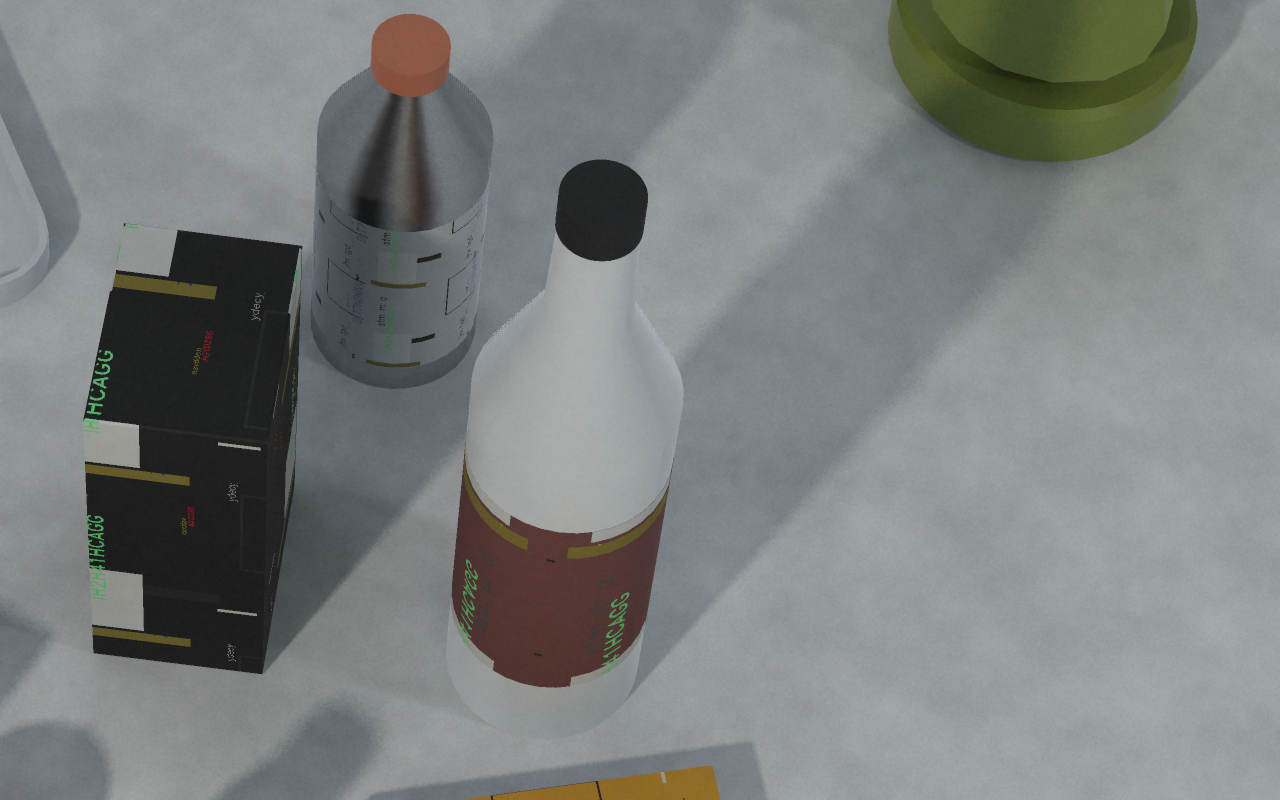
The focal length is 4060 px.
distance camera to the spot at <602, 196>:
1.4 metres.
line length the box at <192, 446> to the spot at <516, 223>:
0.3 metres.
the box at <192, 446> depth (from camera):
1.5 metres.
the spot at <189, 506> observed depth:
1.5 metres.
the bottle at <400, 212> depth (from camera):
1.6 metres.
